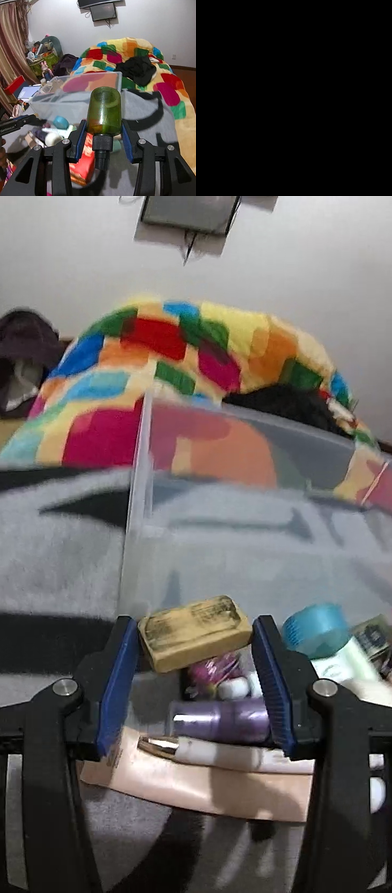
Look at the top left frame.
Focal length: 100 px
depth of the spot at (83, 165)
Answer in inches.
5.2
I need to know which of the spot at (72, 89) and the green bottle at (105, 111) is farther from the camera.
spot at (72, 89)
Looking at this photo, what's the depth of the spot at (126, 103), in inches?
11.0
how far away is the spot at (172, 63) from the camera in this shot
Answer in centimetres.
145.3
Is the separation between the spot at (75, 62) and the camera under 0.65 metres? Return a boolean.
false
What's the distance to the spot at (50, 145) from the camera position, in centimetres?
17.1
